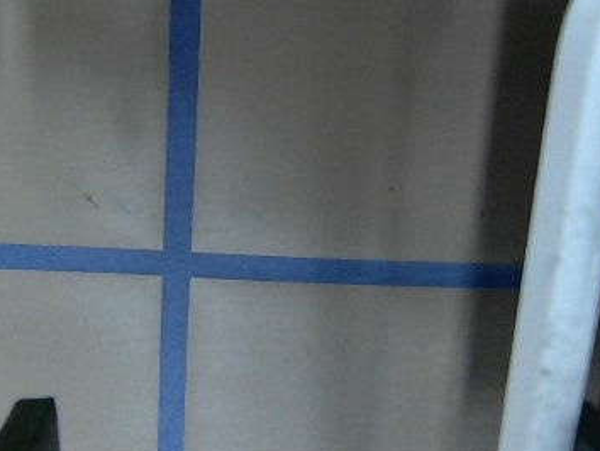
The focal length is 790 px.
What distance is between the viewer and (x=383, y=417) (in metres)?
0.324

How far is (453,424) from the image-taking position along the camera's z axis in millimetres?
328

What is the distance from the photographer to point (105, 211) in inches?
10.88

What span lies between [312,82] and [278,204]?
46 mm

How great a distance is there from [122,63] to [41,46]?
0.027 meters

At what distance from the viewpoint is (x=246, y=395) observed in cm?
31.3

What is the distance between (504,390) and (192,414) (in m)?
0.122

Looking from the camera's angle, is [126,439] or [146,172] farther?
[126,439]

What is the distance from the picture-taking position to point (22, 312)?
0.289 metres

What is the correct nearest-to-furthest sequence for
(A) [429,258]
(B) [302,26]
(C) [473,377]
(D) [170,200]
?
(B) [302,26], (D) [170,200], (A) [429,258], (C) [473,377]

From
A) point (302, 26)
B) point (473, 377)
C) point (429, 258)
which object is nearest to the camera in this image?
point (302, 26)

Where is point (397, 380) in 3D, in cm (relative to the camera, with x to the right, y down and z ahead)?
(3.7, 6.0, 31.7)

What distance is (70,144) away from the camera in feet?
0.870

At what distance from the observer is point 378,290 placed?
0.301 meters

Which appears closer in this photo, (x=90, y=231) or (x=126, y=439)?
(x=90, y=231)

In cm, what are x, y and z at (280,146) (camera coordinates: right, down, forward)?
(-0.7, -2.7, 27.3)

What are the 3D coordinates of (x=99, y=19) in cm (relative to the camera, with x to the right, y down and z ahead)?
(-6.5, -6.7, 24.8)

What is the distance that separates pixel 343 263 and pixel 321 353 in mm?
39

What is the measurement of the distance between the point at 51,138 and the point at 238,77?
6.7 cm

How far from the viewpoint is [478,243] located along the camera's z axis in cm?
29.7

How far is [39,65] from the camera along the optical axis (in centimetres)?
25.2

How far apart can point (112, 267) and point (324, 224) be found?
7.8 centimetres

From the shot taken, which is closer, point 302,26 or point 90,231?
point 302,26
